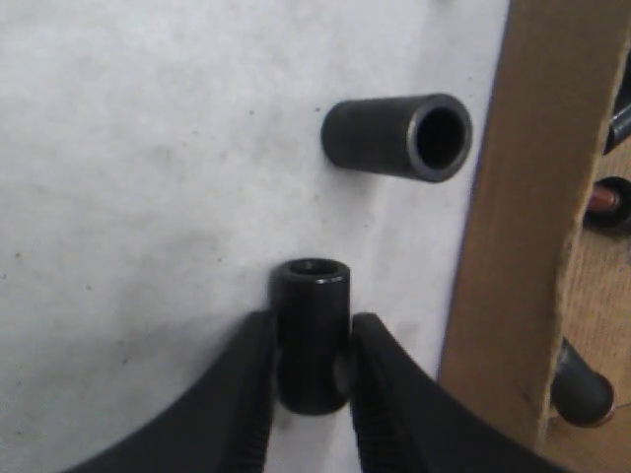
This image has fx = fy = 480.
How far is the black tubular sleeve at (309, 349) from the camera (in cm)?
11.0
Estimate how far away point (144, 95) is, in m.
0.096
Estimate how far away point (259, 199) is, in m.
0.112
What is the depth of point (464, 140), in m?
0.095
